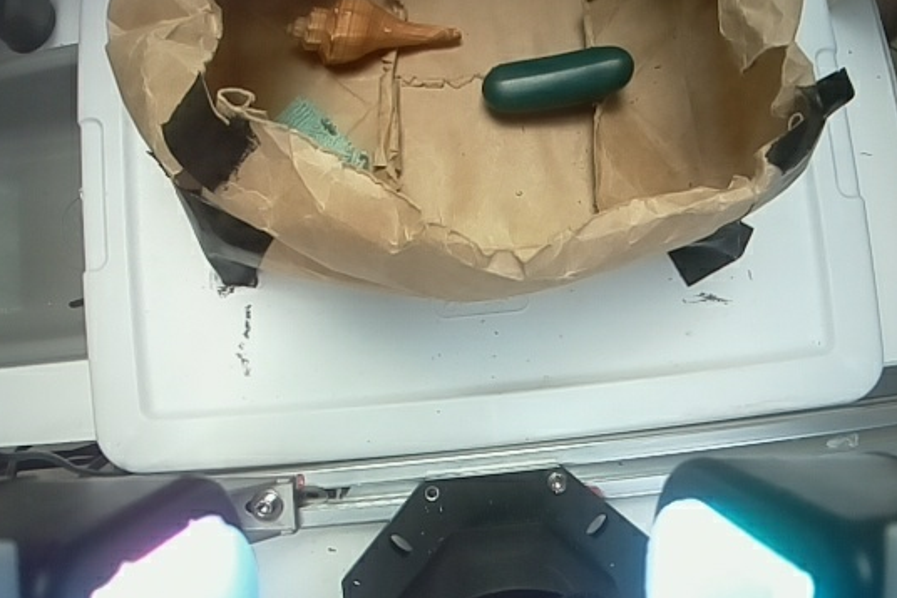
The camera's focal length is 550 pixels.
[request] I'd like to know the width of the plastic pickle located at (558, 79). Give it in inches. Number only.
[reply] 1.1
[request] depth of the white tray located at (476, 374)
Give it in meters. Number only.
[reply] 0.279
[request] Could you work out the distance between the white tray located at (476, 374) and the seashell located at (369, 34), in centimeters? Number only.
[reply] 17.7
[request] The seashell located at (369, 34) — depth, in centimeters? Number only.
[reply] 26.8
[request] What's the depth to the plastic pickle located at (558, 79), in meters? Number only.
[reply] 0.266
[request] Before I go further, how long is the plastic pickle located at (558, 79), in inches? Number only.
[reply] 2.8
